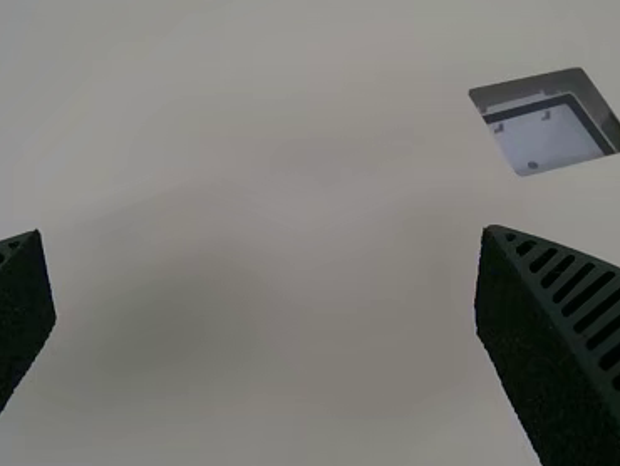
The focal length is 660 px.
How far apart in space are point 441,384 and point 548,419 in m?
0.128

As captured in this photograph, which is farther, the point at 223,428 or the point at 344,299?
the point at 344,299

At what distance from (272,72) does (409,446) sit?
0.171 m

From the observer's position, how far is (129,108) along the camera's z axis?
278 mm

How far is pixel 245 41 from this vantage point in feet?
0.995

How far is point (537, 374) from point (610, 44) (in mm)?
269

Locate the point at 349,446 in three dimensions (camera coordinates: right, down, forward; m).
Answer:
(0.013, 0.070, 0.212)

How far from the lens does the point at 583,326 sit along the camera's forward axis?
97 millimetres

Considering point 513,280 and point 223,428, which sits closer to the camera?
point 513,280

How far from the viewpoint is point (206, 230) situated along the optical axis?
0.819ft

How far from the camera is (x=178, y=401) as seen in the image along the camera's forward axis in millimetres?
216

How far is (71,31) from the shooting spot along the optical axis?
0.980ft

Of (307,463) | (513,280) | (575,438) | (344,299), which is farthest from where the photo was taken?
(344,299)

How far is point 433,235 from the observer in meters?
0.256

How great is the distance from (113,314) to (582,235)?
183mm

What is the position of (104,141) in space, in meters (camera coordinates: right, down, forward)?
(-0.084, -0.037, 0.268)

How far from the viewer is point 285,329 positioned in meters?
0.231

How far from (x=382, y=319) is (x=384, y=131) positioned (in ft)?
0.286

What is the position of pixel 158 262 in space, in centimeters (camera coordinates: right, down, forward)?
(-5.6, 1.1, 24.1)

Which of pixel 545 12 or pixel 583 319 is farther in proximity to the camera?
pixel 545 12

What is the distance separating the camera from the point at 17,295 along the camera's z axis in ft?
0.391

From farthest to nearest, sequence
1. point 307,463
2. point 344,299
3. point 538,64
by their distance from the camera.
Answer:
point 538,64
point 344,299
point 307,463

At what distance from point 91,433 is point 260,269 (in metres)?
0.081
